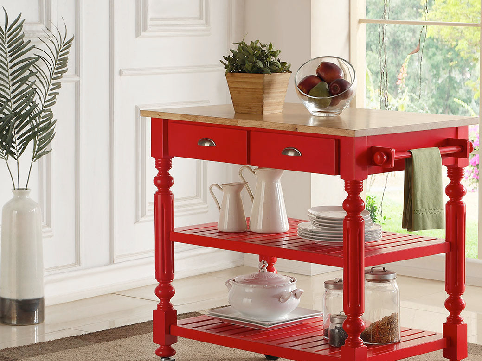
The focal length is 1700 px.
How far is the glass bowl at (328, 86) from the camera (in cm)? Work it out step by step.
Edges: (294, 86), (354, 86)
Real size ≈ 19.7 cm
Apparent size = 354 − 294 = 60 px
Depth = focal length × real size / apparent size = 1700 × 19.7 / 60 = 558.2 cm
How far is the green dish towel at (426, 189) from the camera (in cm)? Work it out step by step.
Edges: (420, 148), (424, 230)
Real size ≈ 25.4 cm
Apparent size = √((424 − 420)² + (230 − 148)²) = 82 px
Depth = focal length × real size / apparent size = 1700 × 25.4 / 82 = 526.6 cm
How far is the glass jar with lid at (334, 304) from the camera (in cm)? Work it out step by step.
Edges: (327, 280), (327, 338)
Real size ≈ 19.2 cm
Apparent size = 338 − 280 = 58 px
Depth = focal length × real size / apparent size = 1700 × 19.2 / 58 = 562.8 cm
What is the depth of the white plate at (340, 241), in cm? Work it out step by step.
Edges: (298, 236), (382, 233)
Real size ≈ 27.3 cm
Apparent size = √((382 − 298)² + (236 − 233)²) = 84 px
Depth = focal length × real size / apparent size = 1700 × 27.3 / 84 = 552.5 cm
